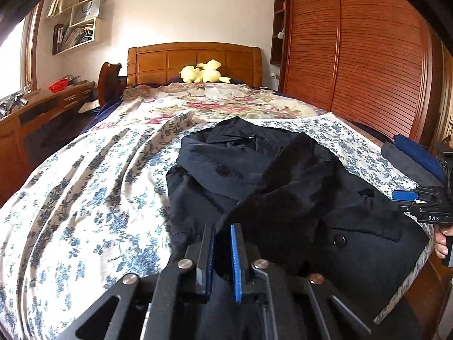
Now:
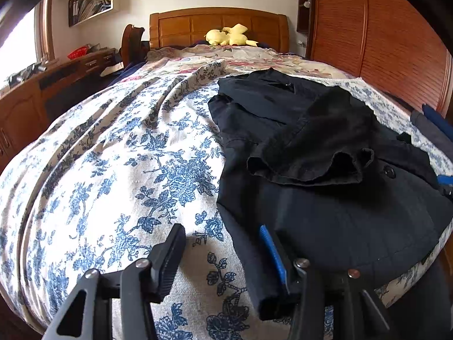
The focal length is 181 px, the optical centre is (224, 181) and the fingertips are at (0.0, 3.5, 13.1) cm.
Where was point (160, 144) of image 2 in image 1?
[123, 224]
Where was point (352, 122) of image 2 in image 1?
[308, 192]
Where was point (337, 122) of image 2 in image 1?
[292, 195]
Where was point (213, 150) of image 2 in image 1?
[163, 240]
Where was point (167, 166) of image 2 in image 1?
[126, 254]
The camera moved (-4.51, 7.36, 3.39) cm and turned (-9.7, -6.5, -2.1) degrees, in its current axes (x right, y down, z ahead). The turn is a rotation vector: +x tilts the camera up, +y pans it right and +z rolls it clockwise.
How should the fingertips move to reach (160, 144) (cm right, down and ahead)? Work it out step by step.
Same point in image 1: (123, 224)
Lens distortion: too large to triangulate
Depth ~ 25.0 cm
Right of the camera ~ -9.3 cm
Down from the camera ~ -5.4 cm
Offset = (right, down, depth) - fingertips = (-9.3, -5.4, 25.0) - (0.0, 3.5, 13.1) = (-9.3, -8.9, 11.9) cm
Between the fingers? no
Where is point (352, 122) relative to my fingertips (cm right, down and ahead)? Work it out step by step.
Same point in image 1: (308, 192)
Lens distortion: too large to triangulate
Depth ~ 23.1 cm
Right of the camera ~ 21.2 cm
Down from the camera ~ -9.8 cm
Offset = (right, down, depth) - fingertips = (21.2, -9.8, 23.1) - (0.0, 3.5, 13.1) = (21.2, -13.3, 10.0) cm
Between the fingers? no
